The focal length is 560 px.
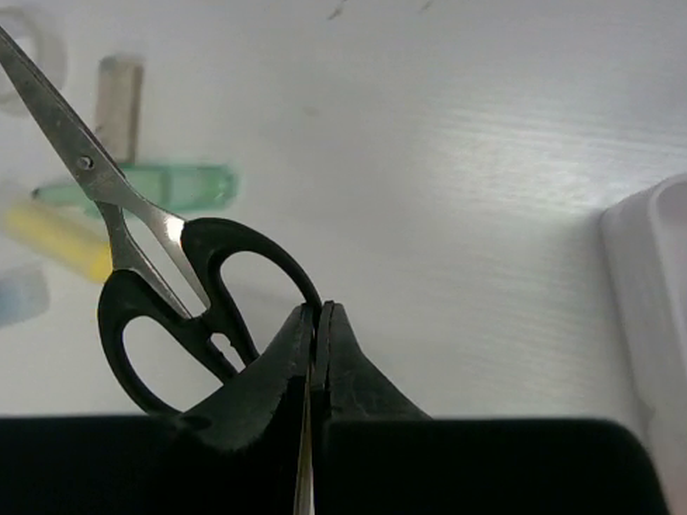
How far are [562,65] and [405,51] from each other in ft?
0.24

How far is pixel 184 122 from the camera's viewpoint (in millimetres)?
290

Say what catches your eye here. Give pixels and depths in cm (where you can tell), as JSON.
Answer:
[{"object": "clear-white divided plastic tray", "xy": [631, 270]}, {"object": "black-handled steel scissors", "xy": [146, 230], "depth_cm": 14.3}]

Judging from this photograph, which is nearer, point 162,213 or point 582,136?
point 162,213

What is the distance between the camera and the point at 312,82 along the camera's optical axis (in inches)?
10.90

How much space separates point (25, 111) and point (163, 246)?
0.748 ft

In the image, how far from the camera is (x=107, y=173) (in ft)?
0.45

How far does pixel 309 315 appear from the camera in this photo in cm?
13.5

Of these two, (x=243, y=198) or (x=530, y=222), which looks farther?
(x=243, y=198)

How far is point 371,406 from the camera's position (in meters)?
0.08

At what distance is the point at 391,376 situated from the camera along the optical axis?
268mm

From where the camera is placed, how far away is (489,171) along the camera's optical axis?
0.26 m

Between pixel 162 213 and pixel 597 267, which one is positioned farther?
pixel 597 267

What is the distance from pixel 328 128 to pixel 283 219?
0.05 meters

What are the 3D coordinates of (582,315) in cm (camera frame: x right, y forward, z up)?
(10.8, 25.2, -2.6)

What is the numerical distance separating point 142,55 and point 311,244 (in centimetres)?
13.9

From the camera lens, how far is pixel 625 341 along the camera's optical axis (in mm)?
248

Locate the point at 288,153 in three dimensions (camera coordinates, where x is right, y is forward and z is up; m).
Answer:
(-0.028, 0.279, 0.052)
